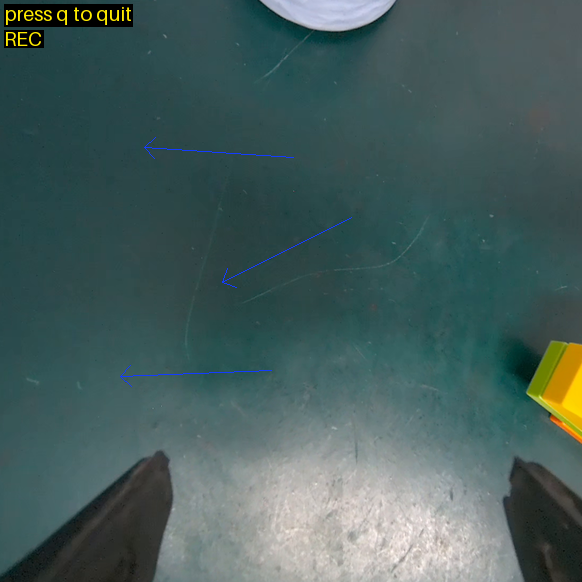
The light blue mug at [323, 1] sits 19.0cm from the gripper's fingertips.
